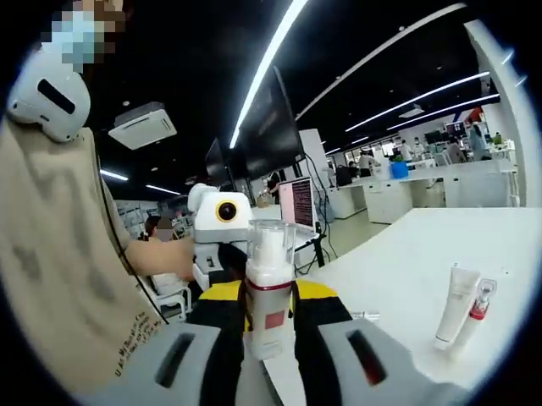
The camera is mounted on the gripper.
what depth is pixel (139, 220) at
No need to be exact. Say it as you would aloud.
Four hundred eighty-eight centimetres

what depth is pixel (206, 97) at
No need to be exact. Say it as you would aloud.
Two hundred thirty centimetres

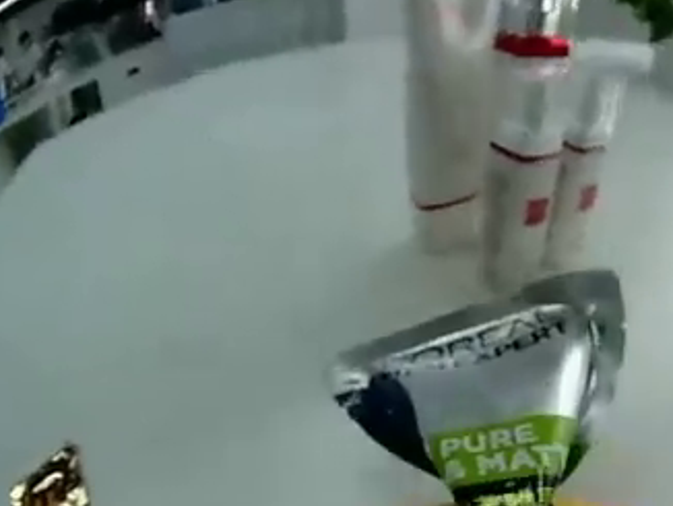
what depth is pixel (451, 333) at
No need to be exact. Say it as you would aloud.
Thirteen centimetres

what depth is pixel (539, 116) at
No need to be exact. Say it as you would aloud.
Seventeen centimetres

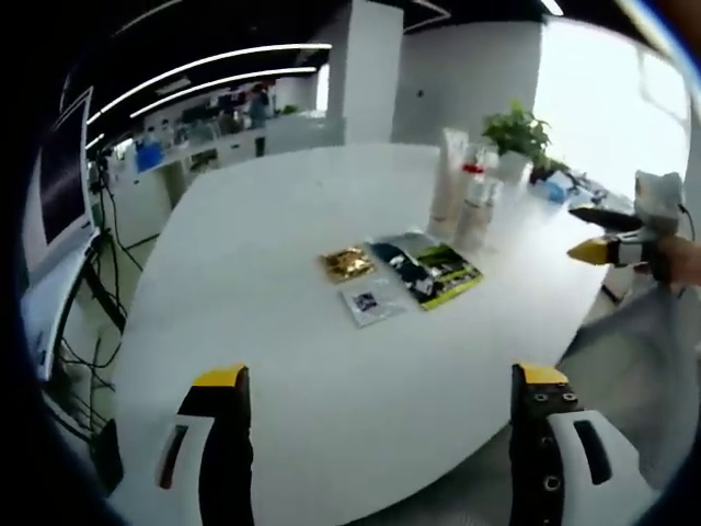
what depth is pixel (500, 231) at
No need to be exact. Say it as you would aloud.
Forty-four centimetres

what depth is pixel (464, 368) at
No need to be exact. Say it as you would aloud.
Twenty-one centimetres

